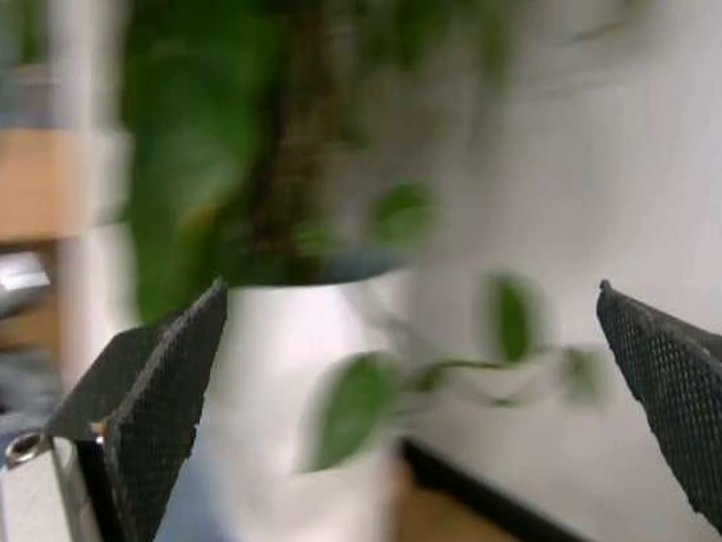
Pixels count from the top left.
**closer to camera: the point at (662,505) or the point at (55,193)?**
the point at (662,505)

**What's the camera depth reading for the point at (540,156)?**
approx. 71.9 cm

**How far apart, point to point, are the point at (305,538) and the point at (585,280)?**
approx. 51.9 cm

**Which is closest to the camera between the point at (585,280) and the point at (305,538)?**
the point at (305,538)

